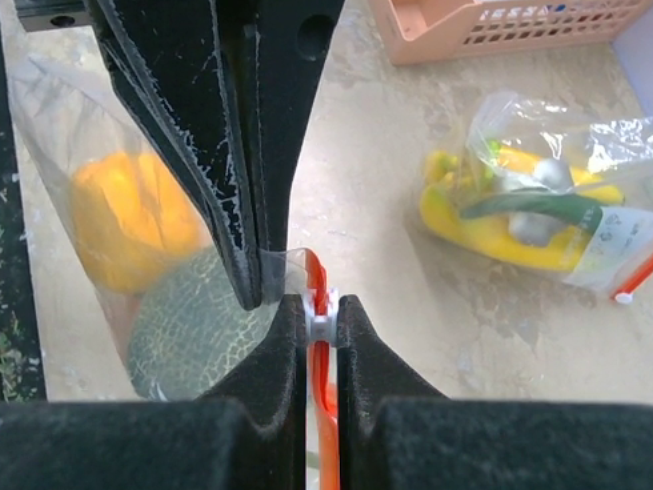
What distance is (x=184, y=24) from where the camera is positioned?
0.09 meters

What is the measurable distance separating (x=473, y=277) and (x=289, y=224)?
191 mm

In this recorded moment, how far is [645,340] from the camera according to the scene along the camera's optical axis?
544 millimetres

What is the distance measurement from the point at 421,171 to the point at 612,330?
0.26 metres

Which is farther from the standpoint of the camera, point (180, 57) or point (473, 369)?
point (473, 369)

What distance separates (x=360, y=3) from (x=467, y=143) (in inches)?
12.14

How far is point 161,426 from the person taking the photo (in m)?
0.03

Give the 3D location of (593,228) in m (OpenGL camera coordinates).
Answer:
(0.225, 0.014, -0.438)

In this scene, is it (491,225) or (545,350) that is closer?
(491,225)

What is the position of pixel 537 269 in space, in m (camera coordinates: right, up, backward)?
(0.198, -0.023, -0.490)

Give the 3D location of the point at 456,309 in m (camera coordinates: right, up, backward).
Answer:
(0.126, -0.063, -0.509)

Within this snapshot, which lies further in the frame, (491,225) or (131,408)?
(491,225)

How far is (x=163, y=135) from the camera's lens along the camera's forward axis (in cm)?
14.4

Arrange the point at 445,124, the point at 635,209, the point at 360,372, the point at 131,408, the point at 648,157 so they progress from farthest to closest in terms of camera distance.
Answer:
the point at 445,124
the point at 635,209
the point at 648,157
the point at 360,372
the point at 131,408

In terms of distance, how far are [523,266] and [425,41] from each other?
26.0 cm

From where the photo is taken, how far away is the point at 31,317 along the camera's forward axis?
0.43 metres

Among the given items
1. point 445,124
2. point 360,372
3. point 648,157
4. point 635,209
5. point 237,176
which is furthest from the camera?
point 445,124

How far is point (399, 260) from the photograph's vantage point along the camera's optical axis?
0.51 meters

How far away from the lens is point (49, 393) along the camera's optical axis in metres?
0.41

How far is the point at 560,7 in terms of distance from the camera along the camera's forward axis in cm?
57.8

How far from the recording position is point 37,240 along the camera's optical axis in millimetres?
449

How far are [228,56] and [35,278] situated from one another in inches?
16.13

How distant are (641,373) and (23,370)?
581 mm
